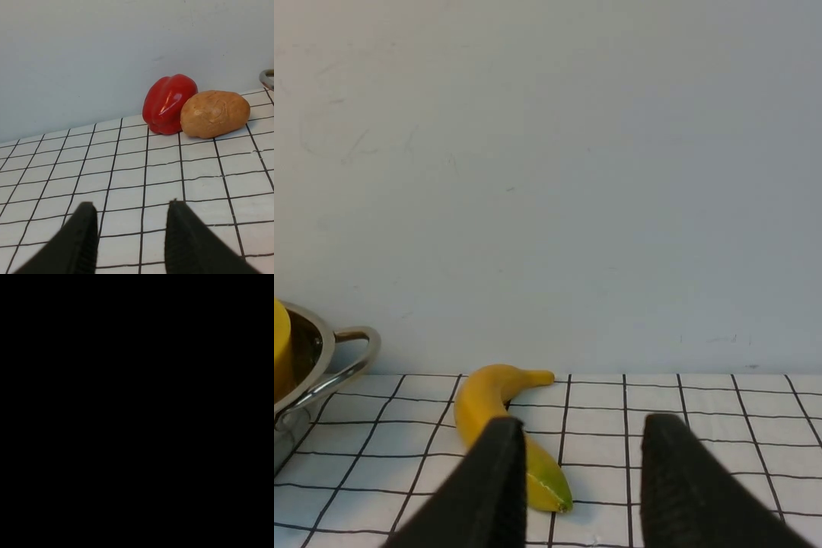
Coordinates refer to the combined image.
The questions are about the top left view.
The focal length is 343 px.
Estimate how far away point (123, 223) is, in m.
0.374
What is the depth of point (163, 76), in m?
0.563
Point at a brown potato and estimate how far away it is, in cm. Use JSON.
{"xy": [215, 113], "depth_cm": 44.2}
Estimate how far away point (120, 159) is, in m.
0.482
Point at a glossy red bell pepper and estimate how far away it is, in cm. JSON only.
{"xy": [169, 103], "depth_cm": 48.1}
